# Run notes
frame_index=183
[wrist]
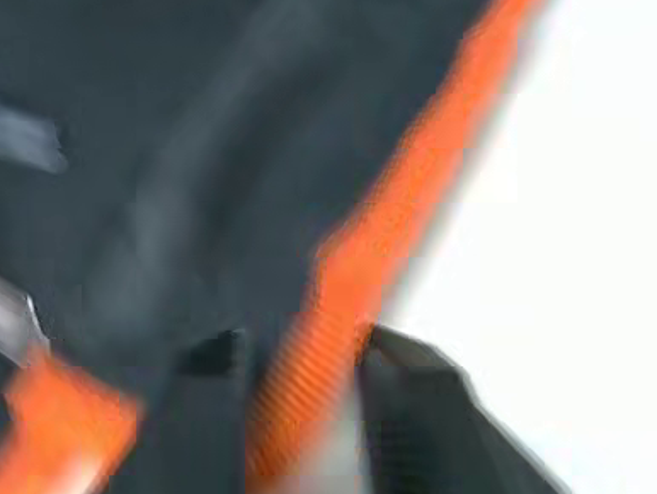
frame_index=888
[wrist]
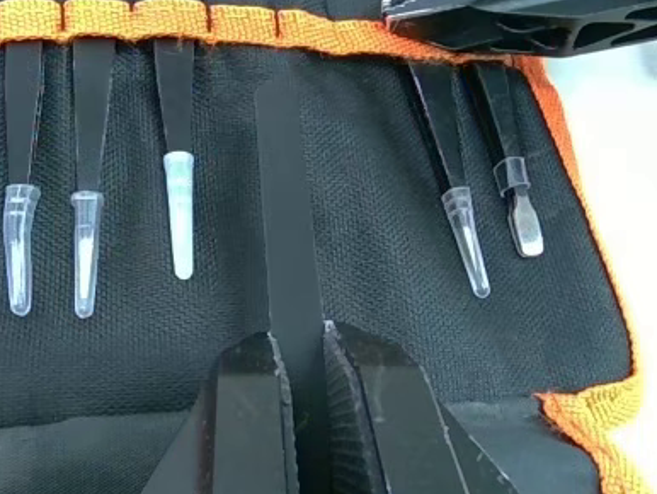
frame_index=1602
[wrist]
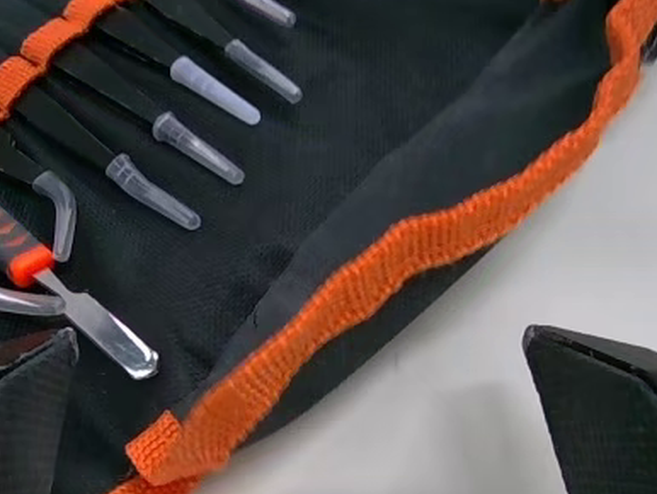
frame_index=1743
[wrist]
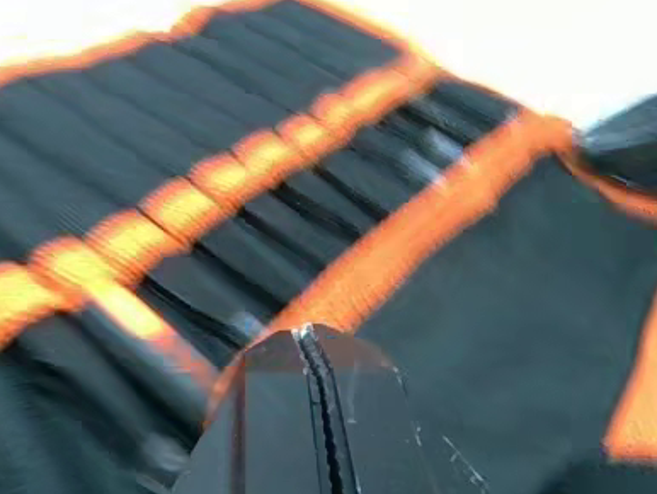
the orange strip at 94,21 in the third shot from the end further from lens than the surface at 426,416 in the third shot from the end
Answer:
yes
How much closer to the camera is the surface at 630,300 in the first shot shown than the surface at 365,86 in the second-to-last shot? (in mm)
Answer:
57 mm
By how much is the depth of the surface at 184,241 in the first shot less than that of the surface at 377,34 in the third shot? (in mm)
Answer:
57 mm
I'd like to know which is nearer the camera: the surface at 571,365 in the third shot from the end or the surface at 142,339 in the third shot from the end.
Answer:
the surface at 142,339 in the third shot from the end
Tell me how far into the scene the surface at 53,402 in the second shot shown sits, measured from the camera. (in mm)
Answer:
111 mm
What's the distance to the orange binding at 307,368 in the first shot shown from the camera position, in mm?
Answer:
96 mm
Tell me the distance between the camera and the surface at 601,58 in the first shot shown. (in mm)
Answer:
123 mm
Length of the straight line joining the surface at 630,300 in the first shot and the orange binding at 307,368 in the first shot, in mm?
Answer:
49 mm
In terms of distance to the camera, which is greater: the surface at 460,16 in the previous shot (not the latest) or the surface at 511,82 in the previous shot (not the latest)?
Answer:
the surface at 460,16 in the previous shot (not the latest)
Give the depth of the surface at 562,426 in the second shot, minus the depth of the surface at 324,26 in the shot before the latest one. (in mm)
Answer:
-29 mm
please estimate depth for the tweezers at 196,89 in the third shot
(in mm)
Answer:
155 mm
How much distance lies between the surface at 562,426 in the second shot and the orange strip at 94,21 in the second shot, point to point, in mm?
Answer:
132 mm
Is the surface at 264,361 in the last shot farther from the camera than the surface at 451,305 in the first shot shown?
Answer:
no
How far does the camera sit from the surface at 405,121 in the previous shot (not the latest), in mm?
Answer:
156 mm
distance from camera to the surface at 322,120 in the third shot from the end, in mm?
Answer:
157 mm
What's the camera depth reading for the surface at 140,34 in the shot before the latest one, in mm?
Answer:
163 mm
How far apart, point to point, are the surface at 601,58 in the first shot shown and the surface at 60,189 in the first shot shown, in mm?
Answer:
102 mm
